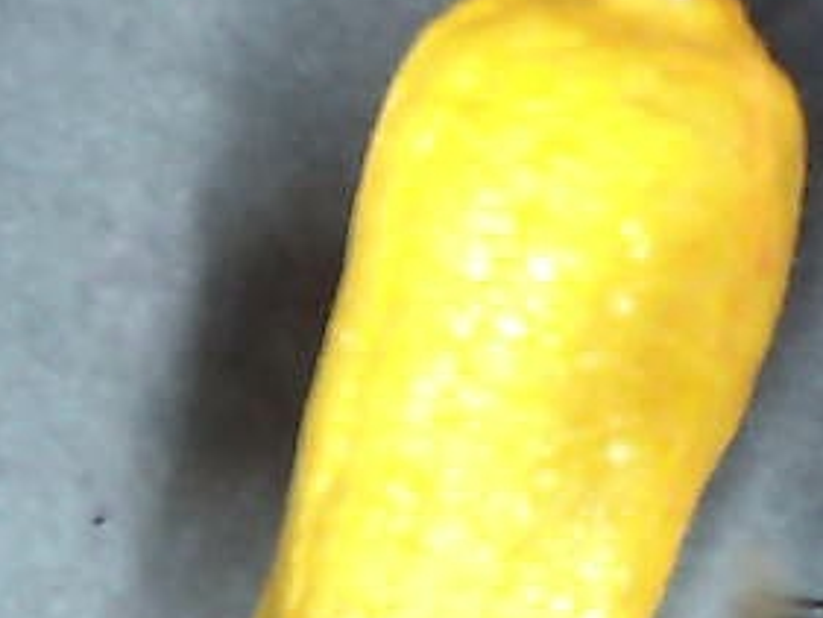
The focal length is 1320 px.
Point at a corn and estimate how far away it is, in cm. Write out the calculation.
Pixel: (493, 522)
Edge pixels: (293, 486), (666, 585)
Size in pixels = √((666 − 293)² + (585 − 486)²) = 386 px
Physical size ≈ 3.7 cm
Depth = focal length × physical size ÷ size in pixels = 1320 × 3.7 ÷ 386 = 12.7 cm
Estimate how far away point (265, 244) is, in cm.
14.8
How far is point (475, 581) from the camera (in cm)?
11.7
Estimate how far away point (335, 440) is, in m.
0.124
